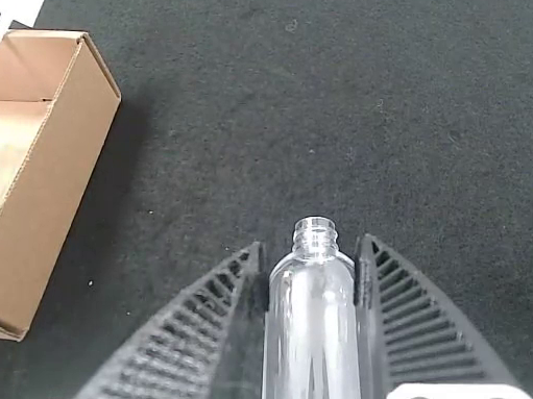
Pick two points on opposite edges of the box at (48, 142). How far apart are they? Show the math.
True size ≈ 14.2 cm
Edges: (38, 307), (56, 30)
Size in pixels = √((56 - 38)² + (307 - 30)²) = 278 px
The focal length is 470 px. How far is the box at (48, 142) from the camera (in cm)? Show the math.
Depth = focal length · true size / size in pixels = 470 · 14.2 / 278 = 24.0 cm
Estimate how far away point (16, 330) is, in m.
0.221
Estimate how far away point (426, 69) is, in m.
0.291
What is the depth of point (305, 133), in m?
0.275
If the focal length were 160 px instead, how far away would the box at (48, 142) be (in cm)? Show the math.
Depth = focal length · true size / size in pixels = 160 · 14.2 / 278 = 8.2 cm
